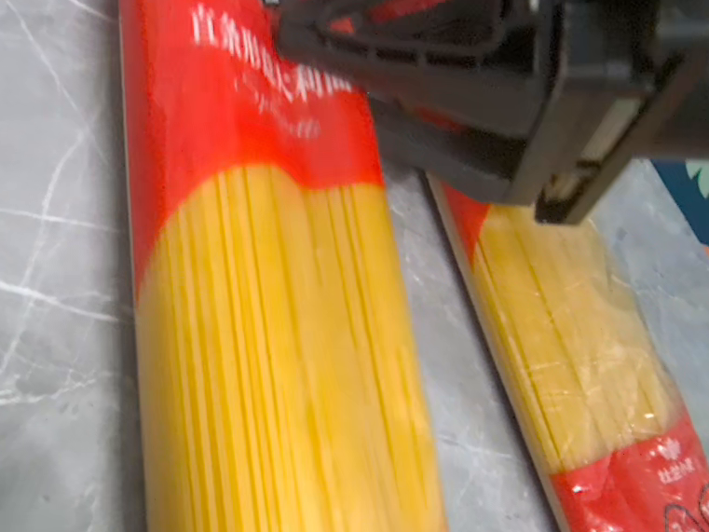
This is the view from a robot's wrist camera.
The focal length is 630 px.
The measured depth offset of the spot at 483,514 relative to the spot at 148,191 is 3.2 in.
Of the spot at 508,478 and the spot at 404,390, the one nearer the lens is the spot at 404,390.
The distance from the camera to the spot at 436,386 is 9.5 in.
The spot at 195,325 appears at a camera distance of 5.5 in.
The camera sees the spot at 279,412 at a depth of 5.6 in.
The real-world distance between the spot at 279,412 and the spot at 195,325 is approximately 1.0 in.
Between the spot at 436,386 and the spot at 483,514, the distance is 1.7 in.
